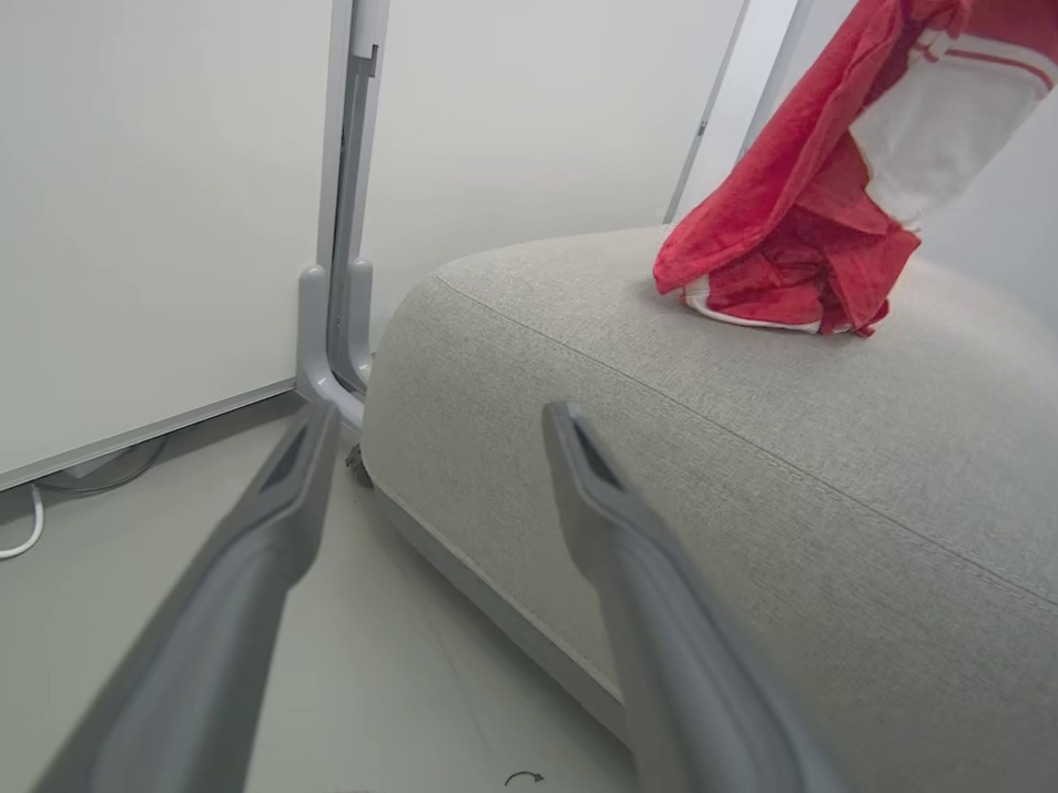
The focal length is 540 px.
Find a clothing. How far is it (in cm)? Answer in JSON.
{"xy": [793, 216], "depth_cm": 38.7}
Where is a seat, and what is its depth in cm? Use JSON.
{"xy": [748, 494], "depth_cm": 30.7}
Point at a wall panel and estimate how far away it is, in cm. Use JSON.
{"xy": [29, 273], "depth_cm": 46.2}
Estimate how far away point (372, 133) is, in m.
0.666
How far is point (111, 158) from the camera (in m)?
0.472
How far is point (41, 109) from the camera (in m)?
0.418
